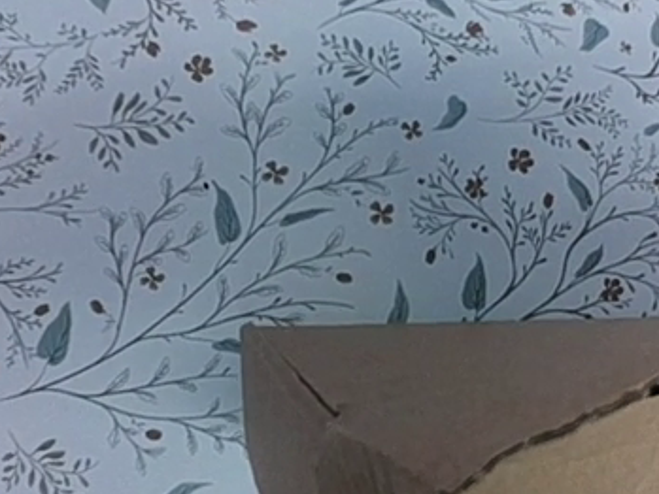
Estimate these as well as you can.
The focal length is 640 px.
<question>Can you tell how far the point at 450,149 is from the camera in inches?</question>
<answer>14.5 inches.</answer>
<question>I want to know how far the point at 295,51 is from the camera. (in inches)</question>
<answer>Depth: 14.6 inches.</answer>
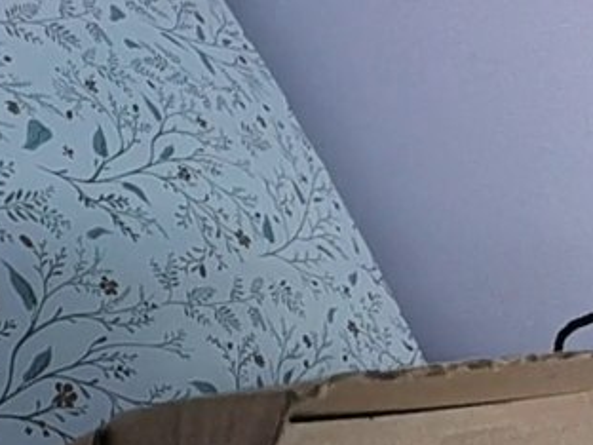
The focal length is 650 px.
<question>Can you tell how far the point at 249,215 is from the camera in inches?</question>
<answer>23.2 inches.</answer>
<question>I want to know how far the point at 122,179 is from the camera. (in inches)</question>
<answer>Depth: 18.1 inches.</answer>
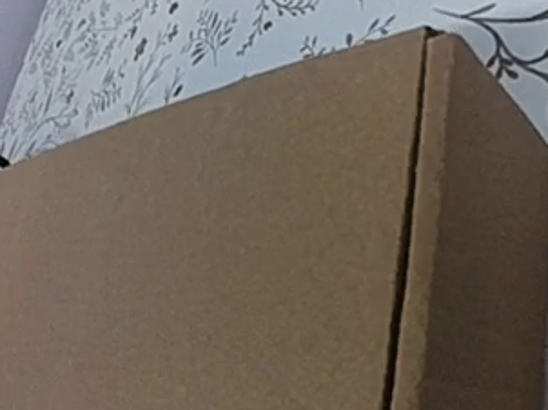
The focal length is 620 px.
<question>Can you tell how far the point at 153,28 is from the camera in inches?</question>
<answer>16.0 inches.</answer>
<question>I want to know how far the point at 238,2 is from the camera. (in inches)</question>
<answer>Depth: 12.7 inches.</answer>
